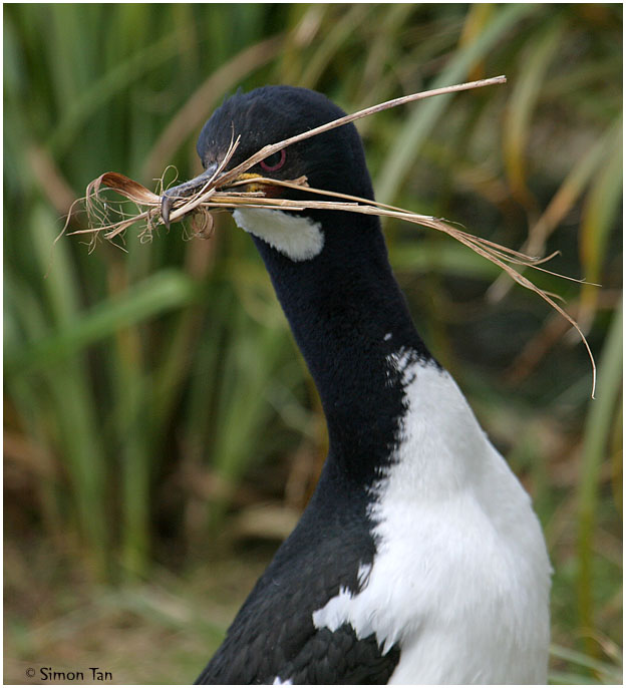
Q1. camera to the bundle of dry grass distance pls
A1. 57.0 cm

